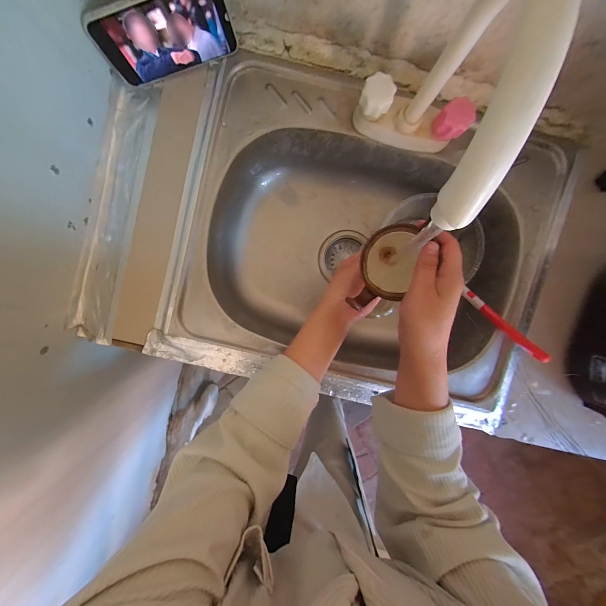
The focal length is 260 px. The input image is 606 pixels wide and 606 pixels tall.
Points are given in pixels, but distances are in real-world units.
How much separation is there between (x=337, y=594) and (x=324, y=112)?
1.584 feet

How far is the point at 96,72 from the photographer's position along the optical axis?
310 mm

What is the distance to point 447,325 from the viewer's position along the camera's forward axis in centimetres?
23.8

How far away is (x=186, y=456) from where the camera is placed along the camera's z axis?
0.259 m

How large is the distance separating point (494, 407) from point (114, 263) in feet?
1.995

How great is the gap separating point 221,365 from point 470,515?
329 millimetres

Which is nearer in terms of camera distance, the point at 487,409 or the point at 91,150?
the point at 91,150

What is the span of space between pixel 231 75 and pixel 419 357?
1.408ft

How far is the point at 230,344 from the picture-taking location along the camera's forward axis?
14.82 inches

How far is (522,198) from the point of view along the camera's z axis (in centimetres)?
37.6

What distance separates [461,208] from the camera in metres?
0.156

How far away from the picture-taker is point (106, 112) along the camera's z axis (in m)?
0.338

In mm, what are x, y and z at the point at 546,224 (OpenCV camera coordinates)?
(353, -113, 371)

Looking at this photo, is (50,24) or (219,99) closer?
(50,24)

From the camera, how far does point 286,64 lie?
345mm

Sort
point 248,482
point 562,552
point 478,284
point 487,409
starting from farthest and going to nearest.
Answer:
point 562,552 > point 478,284 > point 487,409 > point 248,482

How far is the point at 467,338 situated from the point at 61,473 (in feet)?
2.316

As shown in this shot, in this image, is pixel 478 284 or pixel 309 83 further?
pixel 478 284

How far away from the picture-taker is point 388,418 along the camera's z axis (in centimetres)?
28.5

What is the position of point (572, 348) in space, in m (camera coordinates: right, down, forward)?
(0.400, 0.067, 0.379)

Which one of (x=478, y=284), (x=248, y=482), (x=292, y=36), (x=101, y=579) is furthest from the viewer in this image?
(x=478, y=284)

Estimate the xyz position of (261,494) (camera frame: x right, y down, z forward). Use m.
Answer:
(-0.039, 0.180, 0.240)

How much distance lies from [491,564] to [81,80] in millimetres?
639
